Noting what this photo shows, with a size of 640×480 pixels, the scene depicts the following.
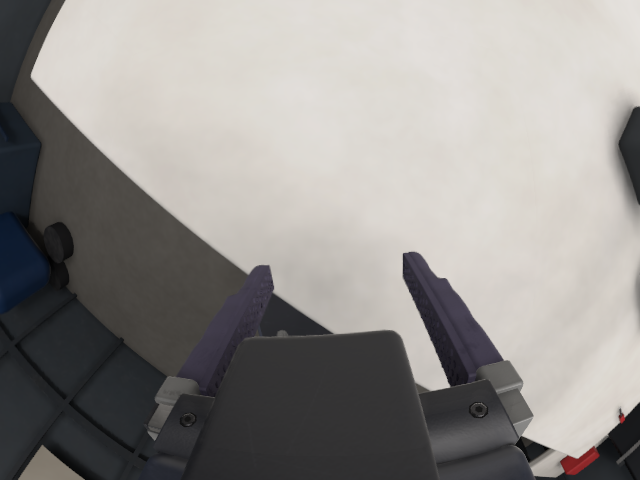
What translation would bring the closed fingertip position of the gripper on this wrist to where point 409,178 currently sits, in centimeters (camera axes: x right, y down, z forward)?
(7.8, -8.0, 9.1)

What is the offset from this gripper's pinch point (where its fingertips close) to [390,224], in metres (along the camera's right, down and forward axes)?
(0.062, -0.035, 0.108)

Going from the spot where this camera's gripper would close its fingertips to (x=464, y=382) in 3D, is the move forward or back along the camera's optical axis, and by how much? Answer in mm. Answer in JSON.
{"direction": "back", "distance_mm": 98}

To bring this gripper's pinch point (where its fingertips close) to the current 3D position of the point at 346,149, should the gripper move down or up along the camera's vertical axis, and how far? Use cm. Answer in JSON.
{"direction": "up", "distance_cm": 10.6}

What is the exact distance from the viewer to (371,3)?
0.656 ft

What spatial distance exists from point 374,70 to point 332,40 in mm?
51

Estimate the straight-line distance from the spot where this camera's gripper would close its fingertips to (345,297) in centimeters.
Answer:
14.7

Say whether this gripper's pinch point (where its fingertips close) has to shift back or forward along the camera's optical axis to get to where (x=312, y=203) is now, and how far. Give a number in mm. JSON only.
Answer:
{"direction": "forward", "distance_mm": 106}

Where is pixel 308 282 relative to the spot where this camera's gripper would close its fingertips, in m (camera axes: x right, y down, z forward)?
(-0.023, 0.028, 0.135)

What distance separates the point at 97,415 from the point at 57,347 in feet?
1.68

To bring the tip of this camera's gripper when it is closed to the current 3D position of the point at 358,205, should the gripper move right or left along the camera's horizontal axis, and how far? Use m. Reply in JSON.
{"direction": "right", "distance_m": 0.028}

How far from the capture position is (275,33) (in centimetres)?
21.7

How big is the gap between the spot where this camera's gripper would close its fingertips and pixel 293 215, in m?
0.12

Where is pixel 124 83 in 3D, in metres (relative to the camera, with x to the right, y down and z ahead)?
(-0.234, -0.187, 0.234)

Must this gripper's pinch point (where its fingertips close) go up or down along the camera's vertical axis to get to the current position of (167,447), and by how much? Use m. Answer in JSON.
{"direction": "down", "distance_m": 0.028}

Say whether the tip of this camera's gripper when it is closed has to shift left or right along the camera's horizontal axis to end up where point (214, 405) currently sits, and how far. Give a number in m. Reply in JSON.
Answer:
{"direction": "left", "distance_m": 0.026}

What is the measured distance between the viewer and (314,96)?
238 millimetres

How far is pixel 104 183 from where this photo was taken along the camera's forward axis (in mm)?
1151

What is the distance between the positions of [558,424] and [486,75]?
0.84m

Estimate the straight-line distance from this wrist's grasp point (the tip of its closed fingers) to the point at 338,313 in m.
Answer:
0.16
